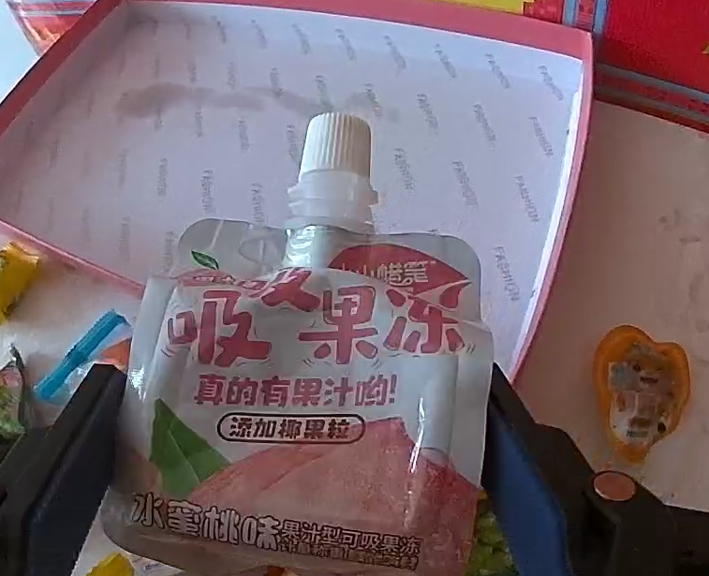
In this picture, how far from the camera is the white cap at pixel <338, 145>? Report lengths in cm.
Roughly 12.2 cm
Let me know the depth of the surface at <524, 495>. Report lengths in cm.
Roughly 8.6 cm
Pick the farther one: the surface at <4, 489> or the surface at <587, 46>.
The surface at <587, 46>
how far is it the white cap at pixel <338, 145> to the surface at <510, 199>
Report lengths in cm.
Roughly 12.2 cm
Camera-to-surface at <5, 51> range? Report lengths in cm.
Roughly 45.6 cm
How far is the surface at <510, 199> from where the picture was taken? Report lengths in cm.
Roughly 22.4 cm
